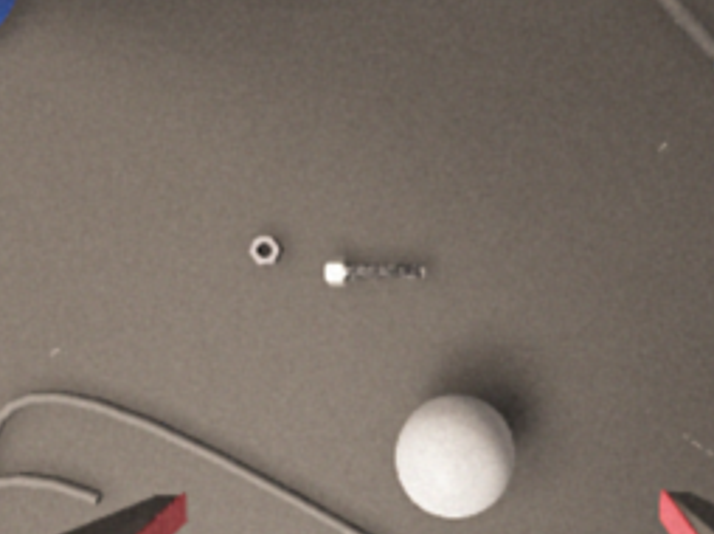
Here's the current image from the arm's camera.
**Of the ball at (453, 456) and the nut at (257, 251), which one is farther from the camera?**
The nut.

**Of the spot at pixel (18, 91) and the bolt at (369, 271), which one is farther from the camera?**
The spot at pixel (18, 91).

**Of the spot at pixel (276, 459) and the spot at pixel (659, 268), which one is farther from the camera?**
The spot at pixel (276, 459).

